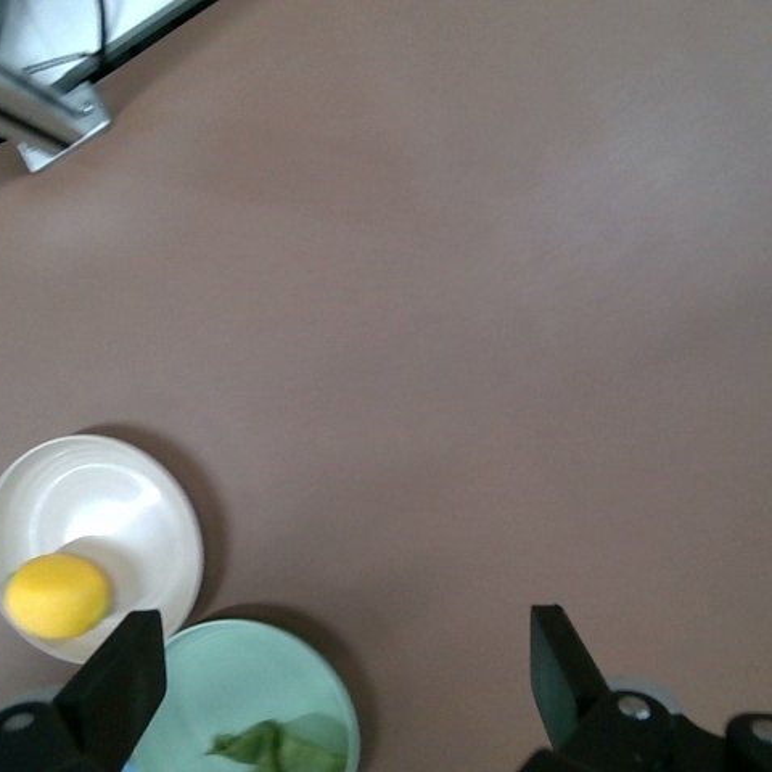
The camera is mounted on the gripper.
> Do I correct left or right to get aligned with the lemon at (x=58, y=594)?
Left
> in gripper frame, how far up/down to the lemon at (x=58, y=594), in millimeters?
Down by 135 millimeters
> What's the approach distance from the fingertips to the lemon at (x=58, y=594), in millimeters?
302 millimeters
